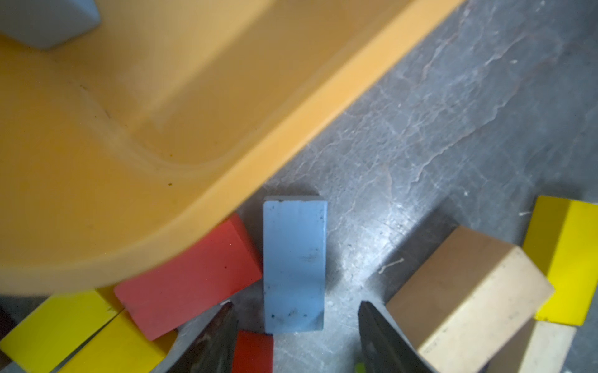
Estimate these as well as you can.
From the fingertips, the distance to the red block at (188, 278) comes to 0.050 m.
